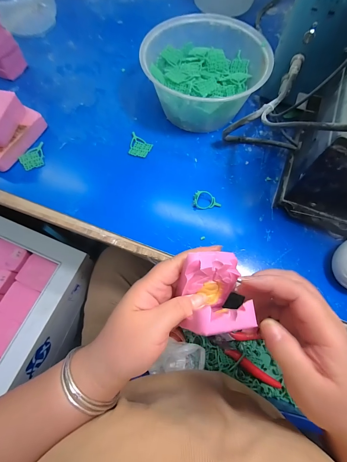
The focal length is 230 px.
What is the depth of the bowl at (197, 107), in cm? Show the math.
Edges: (139, 60), (274, 60)
True size ≈ 19.6 cm
Size in the image = 274 - 139 = 135 px
Distance from the camera = focal length × true size / size in the image = 230 × 19.6 / 135 = 33.4 cm
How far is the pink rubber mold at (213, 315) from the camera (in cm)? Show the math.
Edges: (216, 251), (216, 335)
True size ≈ 6.9 cm
Size in the image = 335 - 251 = 84 px
Distance from the camera = focal length × true size / size in the image = 230 × 6.9 / 84 = 18.9 cm
